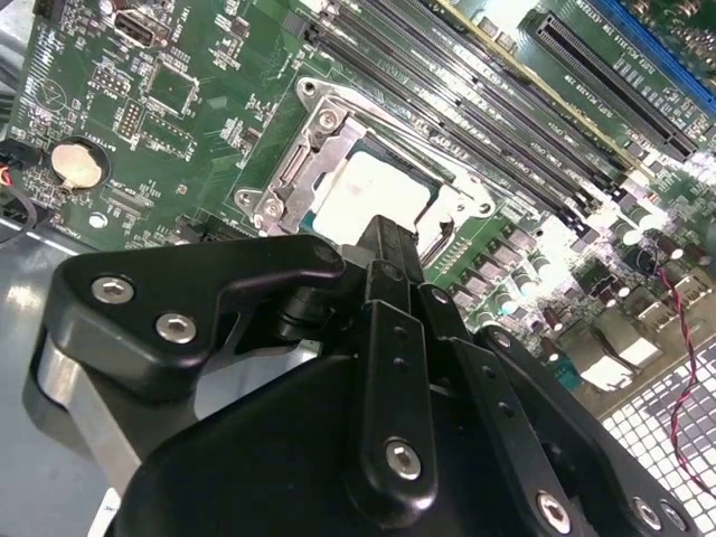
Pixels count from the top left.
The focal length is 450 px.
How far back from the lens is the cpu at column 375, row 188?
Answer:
190 mm
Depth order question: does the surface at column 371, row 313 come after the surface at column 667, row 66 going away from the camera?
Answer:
No
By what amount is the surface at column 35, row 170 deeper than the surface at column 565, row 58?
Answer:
26 mm
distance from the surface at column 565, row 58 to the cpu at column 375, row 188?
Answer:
88 mm
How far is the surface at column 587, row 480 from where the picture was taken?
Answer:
89 mm
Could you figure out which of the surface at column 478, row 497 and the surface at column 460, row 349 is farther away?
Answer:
The surface at column 460, row 349
